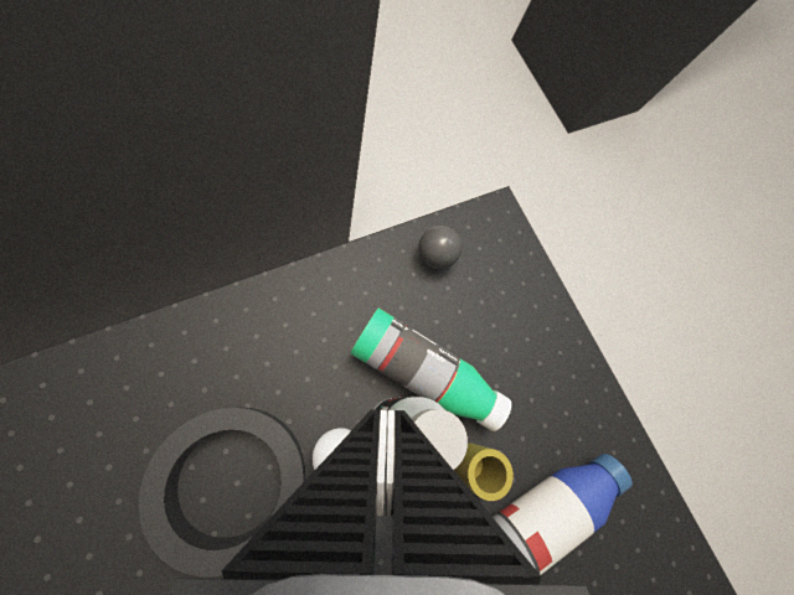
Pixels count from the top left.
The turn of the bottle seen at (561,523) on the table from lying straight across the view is 27 degrees.
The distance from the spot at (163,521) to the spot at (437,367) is 212 millimeters.
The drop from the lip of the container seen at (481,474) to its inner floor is 44 millimeters.
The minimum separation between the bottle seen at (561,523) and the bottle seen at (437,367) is 55 millimeters.
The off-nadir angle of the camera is 19 degrees.
